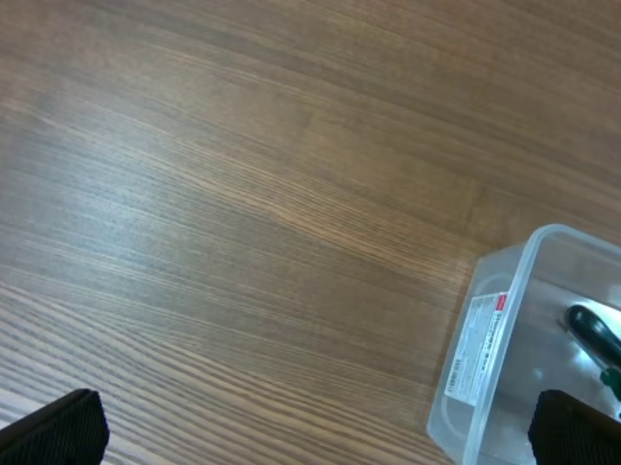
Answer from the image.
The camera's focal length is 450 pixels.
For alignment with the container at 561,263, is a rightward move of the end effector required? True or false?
True
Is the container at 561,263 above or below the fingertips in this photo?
Above
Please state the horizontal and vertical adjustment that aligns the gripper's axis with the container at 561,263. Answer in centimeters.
21.1 centimeters to the right, 11.2 centimeters down
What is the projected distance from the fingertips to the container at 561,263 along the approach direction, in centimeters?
28.3 centimeters
